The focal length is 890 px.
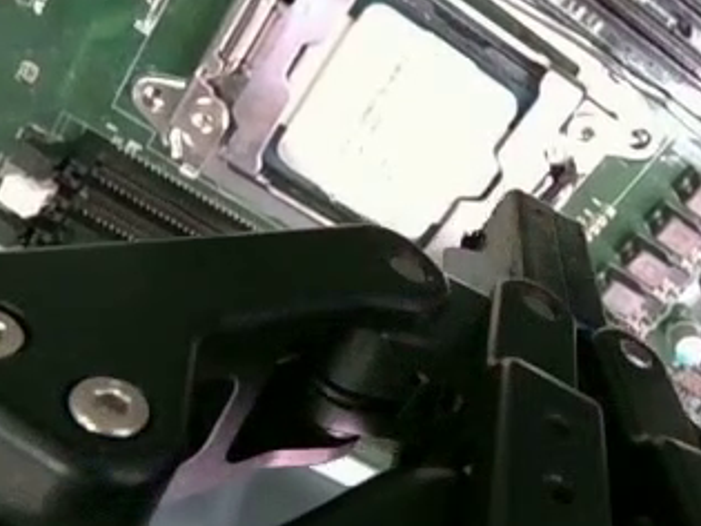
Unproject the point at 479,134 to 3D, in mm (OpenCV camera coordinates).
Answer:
(29, -28, 194)

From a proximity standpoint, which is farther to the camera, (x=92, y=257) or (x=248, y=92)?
(x=248, y=92)

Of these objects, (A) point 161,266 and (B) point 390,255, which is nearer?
(A) point 161,266

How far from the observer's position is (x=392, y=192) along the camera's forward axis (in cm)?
20.3

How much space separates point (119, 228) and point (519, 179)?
0.320ft

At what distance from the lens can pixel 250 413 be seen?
10.8 cm

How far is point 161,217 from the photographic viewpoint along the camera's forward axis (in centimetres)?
22.0

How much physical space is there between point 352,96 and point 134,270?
0.11 m

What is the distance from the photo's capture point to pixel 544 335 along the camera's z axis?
4.50 inches

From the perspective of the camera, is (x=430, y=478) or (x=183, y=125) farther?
(x=183, y=125)

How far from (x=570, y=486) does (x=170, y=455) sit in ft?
0.12

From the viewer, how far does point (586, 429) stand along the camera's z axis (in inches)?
3.69

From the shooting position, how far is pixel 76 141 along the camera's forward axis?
20.9 cm

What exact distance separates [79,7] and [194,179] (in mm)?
44

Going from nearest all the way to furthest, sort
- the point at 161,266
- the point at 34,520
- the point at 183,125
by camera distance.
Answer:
the point at 34,520 → the point at 161,266 → the point at 183,125

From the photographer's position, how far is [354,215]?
0.686 feet

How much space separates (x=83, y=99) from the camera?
0.21 metres

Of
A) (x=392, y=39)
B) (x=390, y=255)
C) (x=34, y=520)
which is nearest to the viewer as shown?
(x=34, y=520)

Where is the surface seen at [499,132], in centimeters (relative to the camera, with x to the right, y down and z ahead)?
(3.3, -2.9, 19.3)

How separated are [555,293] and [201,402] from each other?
0.06 m

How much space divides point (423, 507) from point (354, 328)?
0.03m

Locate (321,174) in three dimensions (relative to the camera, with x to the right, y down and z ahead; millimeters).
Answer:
(-6, -20, 203)

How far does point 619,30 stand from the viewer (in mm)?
183
